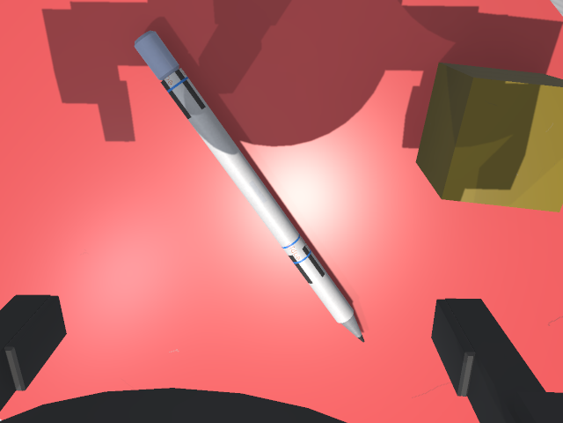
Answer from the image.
### which one is more distant the block at pixel 494,137 or the pen at pixel 244,176
The pen.

### Give me the range from the camera to the spot at pixel 106,195. Use centimeters. A rough figure will do.
~17 cm.

### Give me the range from the camera to the spot at pixel 181,18. Use centimeters. A rough figure will do.
~14 cm.

### how far away is the spot at pixel 397,46 from the camera in this shot
Use centimeters. A rough figure will do.
~14 cm.

### how far is it the spot at pixel 67,344 to the pen at pixel 244,176
Use centimeters. A rough figure will do.
~11 cm.

